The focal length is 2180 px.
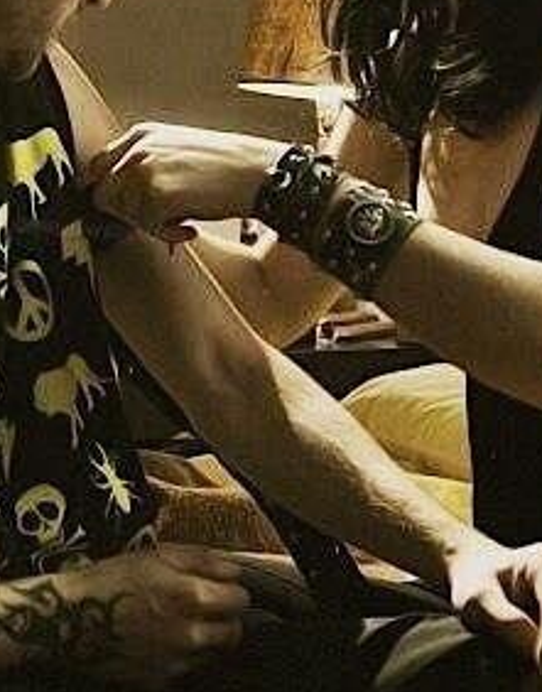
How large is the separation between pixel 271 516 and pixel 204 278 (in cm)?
18

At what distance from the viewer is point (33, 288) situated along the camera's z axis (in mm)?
1370

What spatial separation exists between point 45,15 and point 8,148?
0.31ft

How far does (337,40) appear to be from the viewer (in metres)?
1.93

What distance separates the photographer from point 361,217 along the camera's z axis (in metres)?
1.48

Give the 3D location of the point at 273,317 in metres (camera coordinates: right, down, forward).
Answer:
(0.00, -0.02, 1.91)

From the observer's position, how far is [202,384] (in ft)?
5.09

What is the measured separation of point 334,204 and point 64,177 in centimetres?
19

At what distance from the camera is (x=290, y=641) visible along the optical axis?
4.75ft

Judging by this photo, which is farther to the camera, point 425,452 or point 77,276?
point 425,452

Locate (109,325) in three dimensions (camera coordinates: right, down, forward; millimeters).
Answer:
(-113, -15, 1528)

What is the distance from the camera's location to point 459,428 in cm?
270

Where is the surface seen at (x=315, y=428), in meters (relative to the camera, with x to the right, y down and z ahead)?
(0.03, 0.06, 1.56)

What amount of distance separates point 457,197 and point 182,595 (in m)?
0.56

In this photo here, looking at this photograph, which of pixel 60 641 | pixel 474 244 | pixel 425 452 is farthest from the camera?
pixel 425 452

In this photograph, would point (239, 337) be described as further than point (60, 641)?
Yes

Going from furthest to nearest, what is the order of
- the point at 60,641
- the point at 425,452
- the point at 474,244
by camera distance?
1. the point at 425,452
2. the point at 474,244
3. the point at 60,641

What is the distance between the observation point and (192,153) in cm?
147

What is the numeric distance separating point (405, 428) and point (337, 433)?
1230 millimetres

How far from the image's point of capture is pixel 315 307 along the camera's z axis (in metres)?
1.91

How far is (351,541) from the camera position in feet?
5.11

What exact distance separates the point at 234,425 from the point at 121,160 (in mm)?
226

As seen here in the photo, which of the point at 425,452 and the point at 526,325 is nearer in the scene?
the point at 526,325
